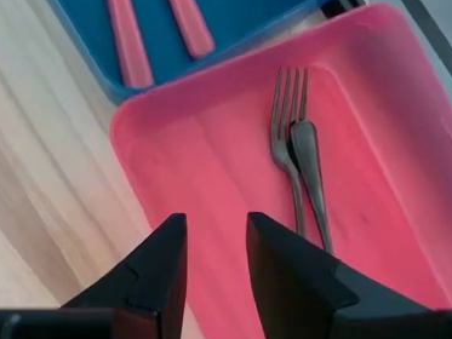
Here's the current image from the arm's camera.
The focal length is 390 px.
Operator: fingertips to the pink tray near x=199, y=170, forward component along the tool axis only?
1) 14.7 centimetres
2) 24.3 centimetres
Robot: 1
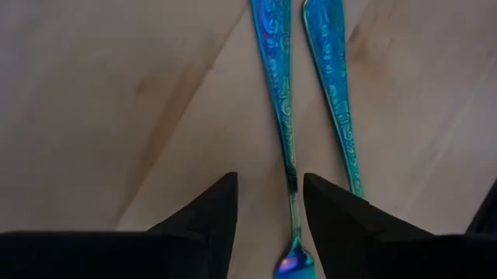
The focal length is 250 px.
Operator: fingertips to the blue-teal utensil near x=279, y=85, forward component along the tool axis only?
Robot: 1.0 centimetres.
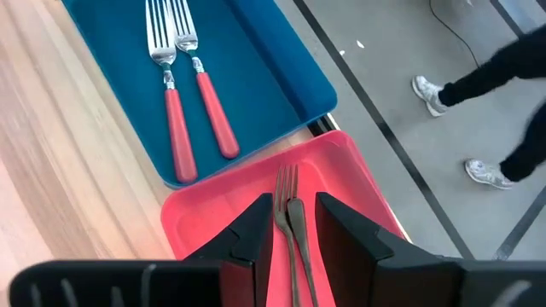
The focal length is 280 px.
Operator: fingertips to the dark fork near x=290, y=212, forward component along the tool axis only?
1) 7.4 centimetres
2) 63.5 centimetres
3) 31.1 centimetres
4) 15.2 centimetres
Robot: 4
